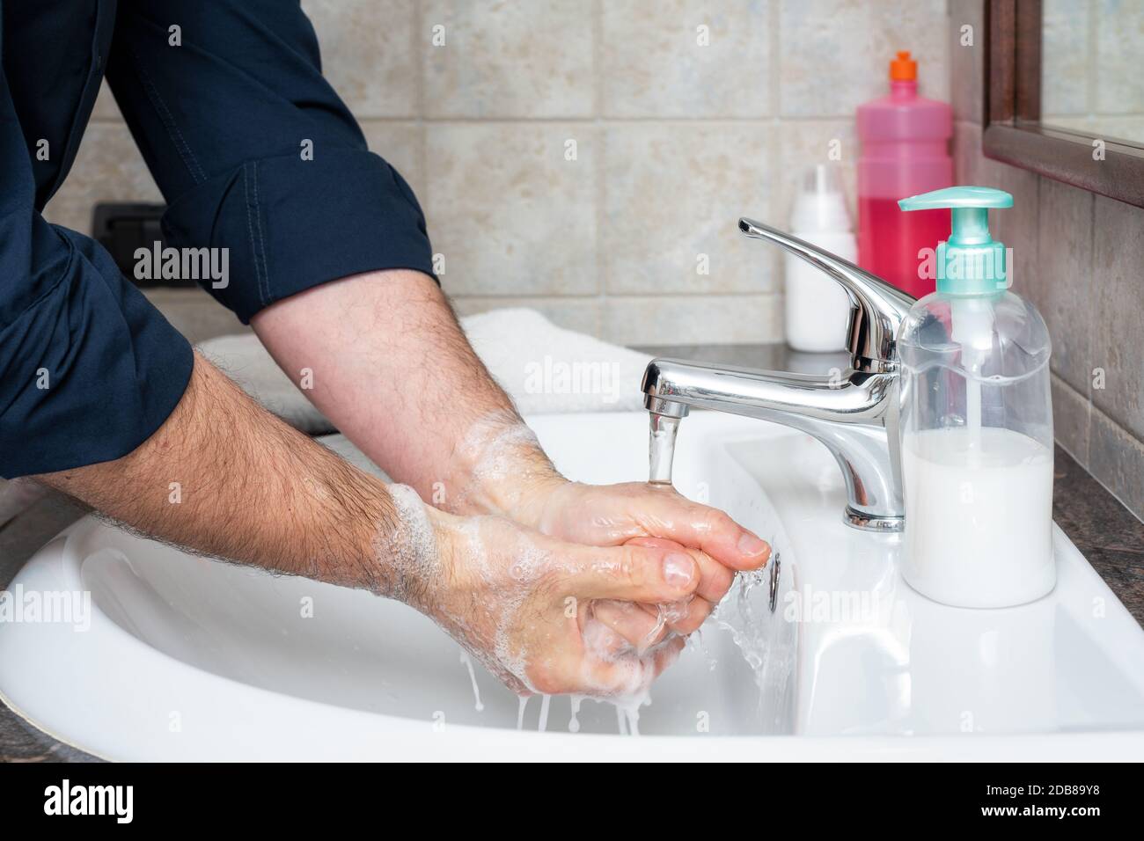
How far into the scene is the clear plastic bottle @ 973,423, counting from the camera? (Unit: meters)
0.84m
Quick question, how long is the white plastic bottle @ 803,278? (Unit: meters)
0.12m
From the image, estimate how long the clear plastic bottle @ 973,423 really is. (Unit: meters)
0.19m
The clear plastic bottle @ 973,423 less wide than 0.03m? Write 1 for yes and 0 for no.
0
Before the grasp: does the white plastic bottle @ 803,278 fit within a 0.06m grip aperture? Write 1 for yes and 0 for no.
1
